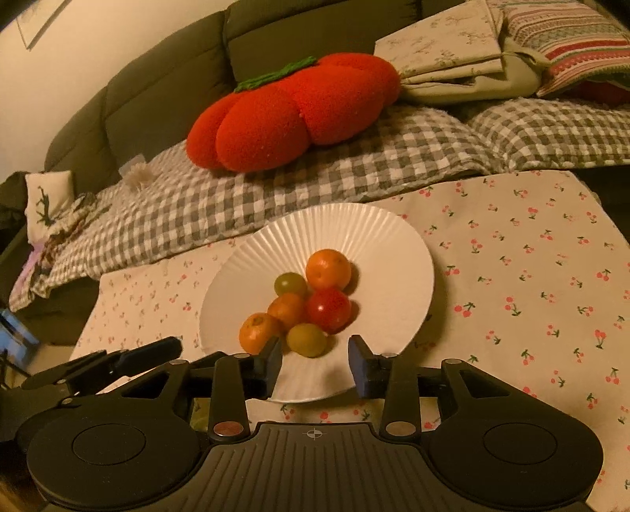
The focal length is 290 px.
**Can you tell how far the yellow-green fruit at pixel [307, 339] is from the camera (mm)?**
222 millimetres

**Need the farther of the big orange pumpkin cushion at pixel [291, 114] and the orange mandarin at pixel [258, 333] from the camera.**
The big orange pumpkin cushion

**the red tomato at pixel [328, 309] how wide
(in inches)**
1.5 inches

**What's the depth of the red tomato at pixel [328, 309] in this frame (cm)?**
23.5 centimetres

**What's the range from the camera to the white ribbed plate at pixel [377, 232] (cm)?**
27.6 centimetres

